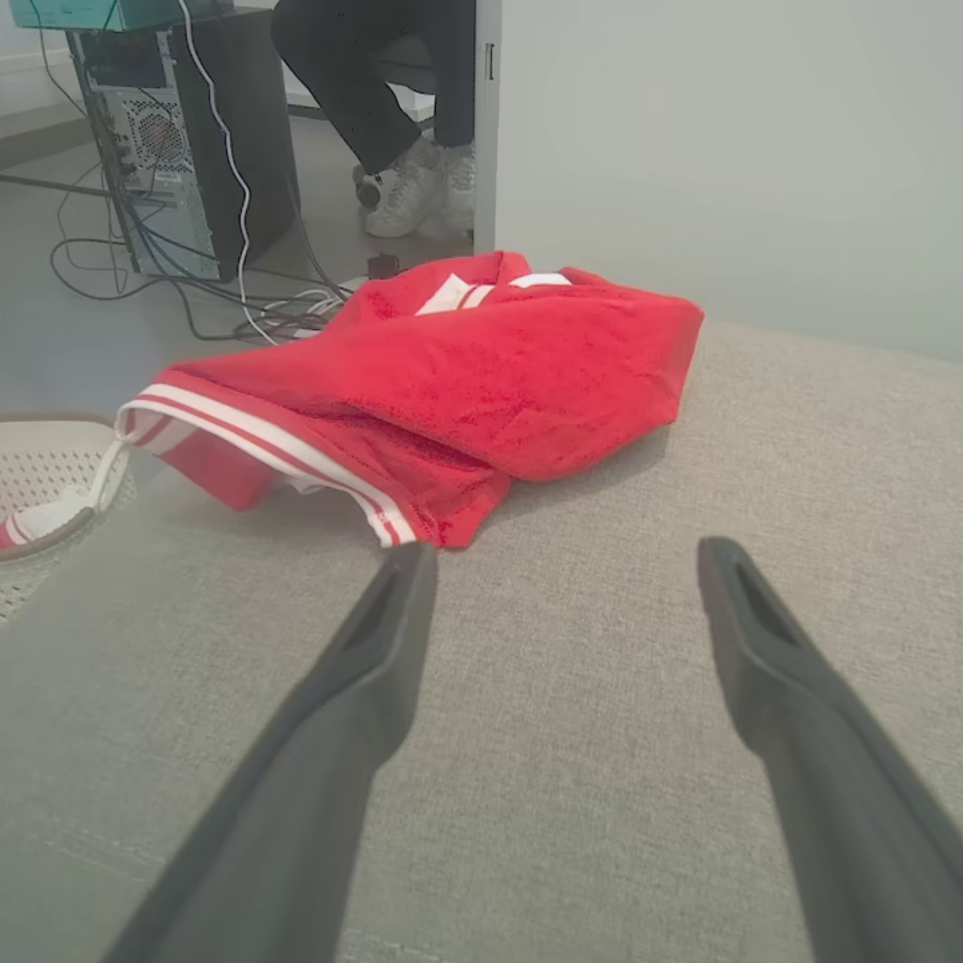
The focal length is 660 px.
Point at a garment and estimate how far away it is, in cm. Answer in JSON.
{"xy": [474, 381], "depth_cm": 27.8}
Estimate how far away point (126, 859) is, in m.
0.210
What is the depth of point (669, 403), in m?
0.332
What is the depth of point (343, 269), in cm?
160.7
